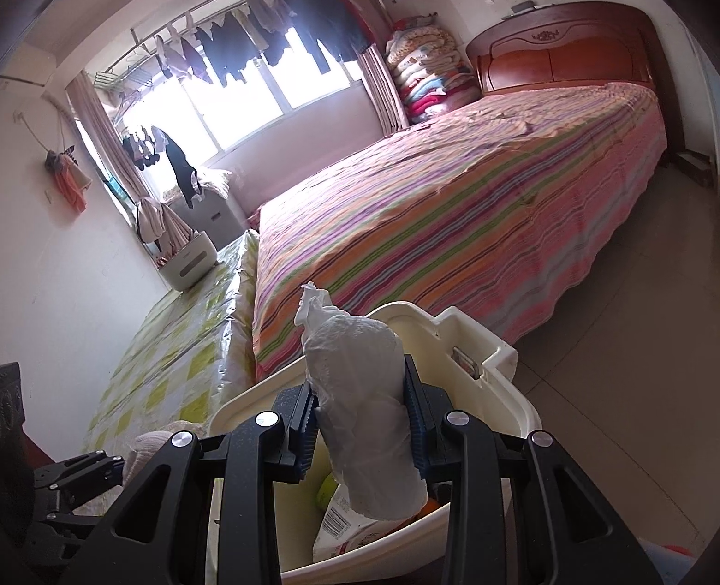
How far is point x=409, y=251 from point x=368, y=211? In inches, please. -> approximately 4.2 inches
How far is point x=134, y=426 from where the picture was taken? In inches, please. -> approximately 11.6 inches
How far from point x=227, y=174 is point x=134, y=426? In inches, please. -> approximately 95.6 inches
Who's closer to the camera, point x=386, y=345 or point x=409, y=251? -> point x=386, y=345
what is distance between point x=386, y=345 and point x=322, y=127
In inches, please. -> approximately 117.4 inches
